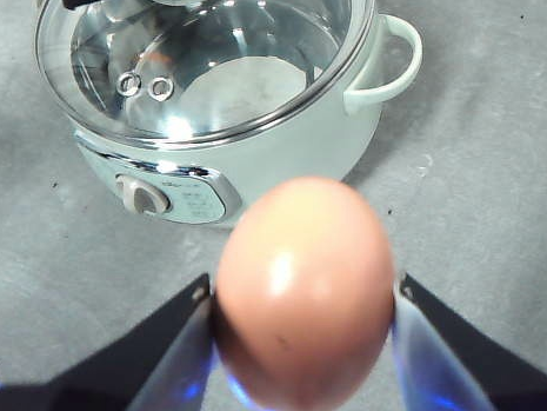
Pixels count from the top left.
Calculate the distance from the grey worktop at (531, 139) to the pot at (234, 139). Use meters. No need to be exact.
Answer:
~0.26 metres
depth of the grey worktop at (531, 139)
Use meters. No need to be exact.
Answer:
~0.43 metres
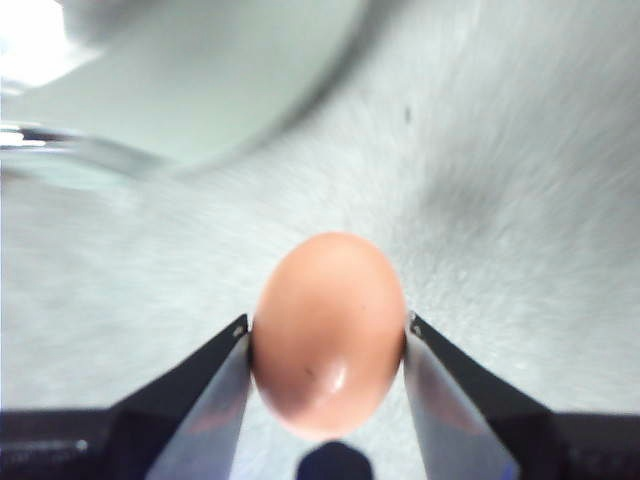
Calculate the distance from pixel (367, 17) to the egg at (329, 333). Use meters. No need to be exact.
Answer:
~0.19 metres
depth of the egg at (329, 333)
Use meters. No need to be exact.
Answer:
~0.11 metres
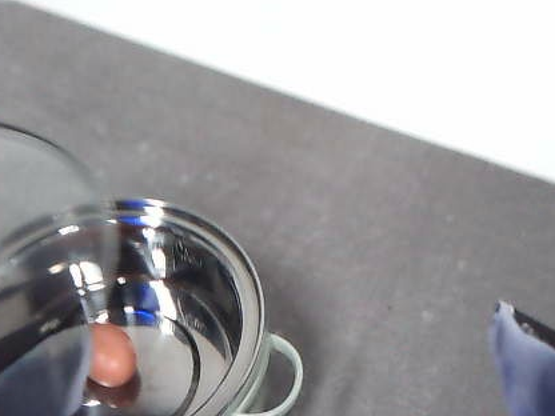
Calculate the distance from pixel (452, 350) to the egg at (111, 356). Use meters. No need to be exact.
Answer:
~0.34 metres
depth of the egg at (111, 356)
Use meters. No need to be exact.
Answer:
~0.47 metres
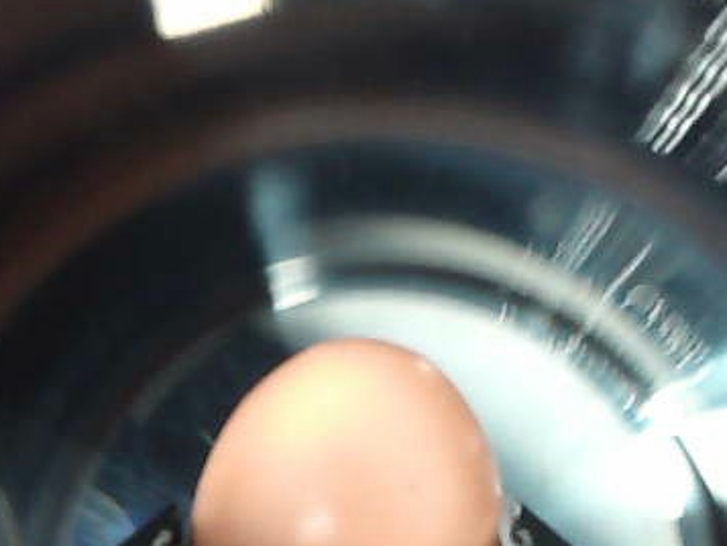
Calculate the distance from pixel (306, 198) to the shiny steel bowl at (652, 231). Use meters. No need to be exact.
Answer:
~0.07 metres
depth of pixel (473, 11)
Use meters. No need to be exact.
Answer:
~0.16 metres
